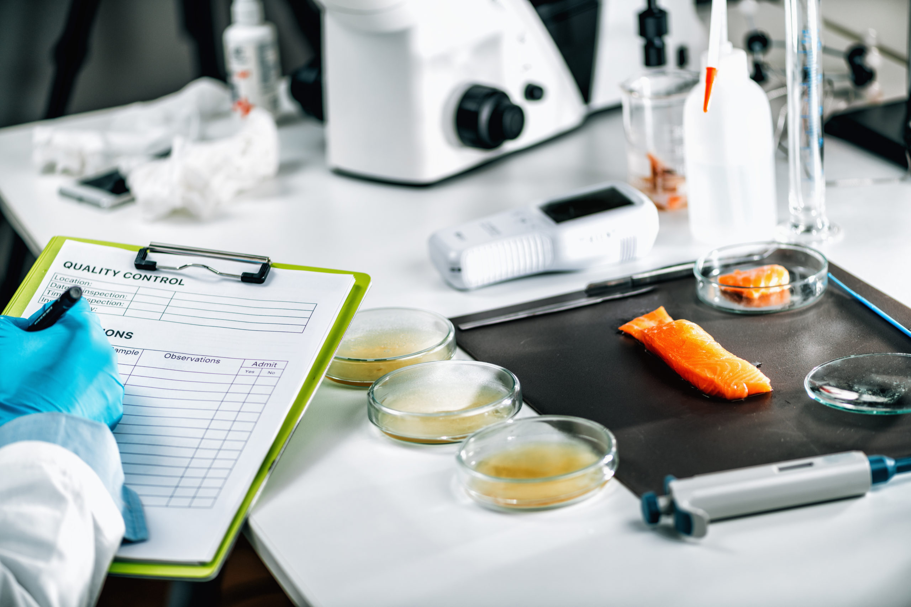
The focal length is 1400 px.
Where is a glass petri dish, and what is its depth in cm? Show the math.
Location: (537, 462)
Endpoints: (459, 471), (616, 453)
Span in the image = sqrt((616 - 459)^2 + (471 - 453)^2) = 158 px
True span ≈ 9.3 cm
Distance from the camera = focal length * true span / span in the image = 1400 * 9.3 / 158 = 82.4 cm
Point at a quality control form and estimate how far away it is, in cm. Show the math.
Location: (197, 379)
Endpoints: (197, 259), (197, 562)
Span in the image = 562 - 259 = 303 px
True span ≈ 19.6 cm
Distance from the camera = focal length * true span / span in the image = 1400 * 19.6 / 303 = 90.6 cm
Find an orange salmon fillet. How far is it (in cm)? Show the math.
Location: (699, 358)
Endpoints: (633, 319), (770, 390)
Span in the image = sqrt((770 - 633)^2 + (390 - 319)^2) = 154 px
True span ≈ 9.9 cm
Distance from the camera = focal length * true span / span in the image = 1400 * 9.9 / 154 = 90.0 cm
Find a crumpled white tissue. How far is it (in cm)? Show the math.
Location: (130, 131)
Endpoints: (34, 162), (228, 98)
Span in the image = sqrt((228 - 34)^2 + (162 - 98)^2) = 204 px
True span ≈ 20.2 cm
Distance from the camera = focal length * true span / span in the image = 1400 * 20.2 / 204 = 138.6 cm
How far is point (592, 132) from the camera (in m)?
1.389
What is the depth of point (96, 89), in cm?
157.1
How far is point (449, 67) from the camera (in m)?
1.246
